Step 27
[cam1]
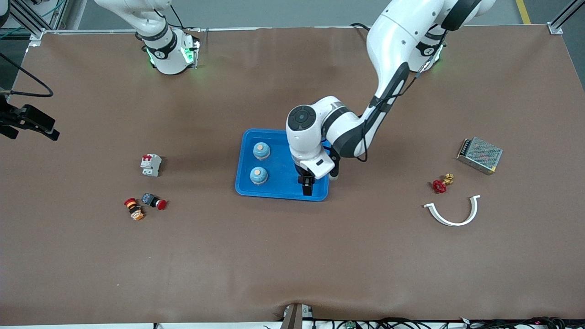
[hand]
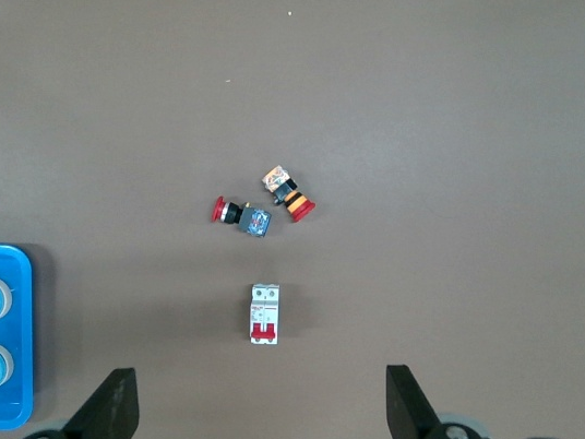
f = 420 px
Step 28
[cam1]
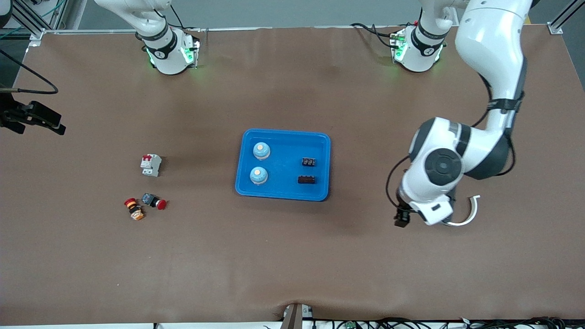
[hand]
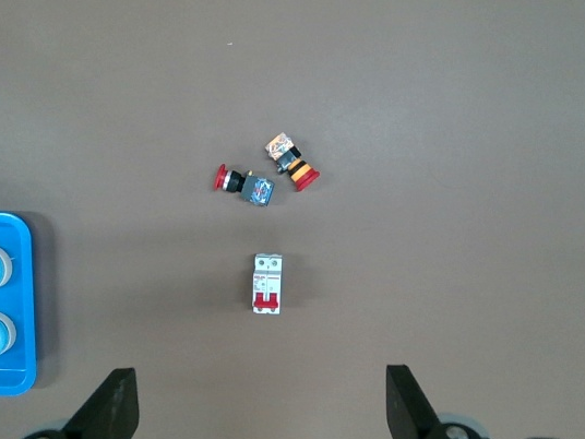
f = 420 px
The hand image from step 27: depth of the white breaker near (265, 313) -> about 54.8 centimeters
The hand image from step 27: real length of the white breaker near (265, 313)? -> about 7.8 centimeters
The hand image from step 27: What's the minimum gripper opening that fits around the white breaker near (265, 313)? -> about 3.7 centimeters
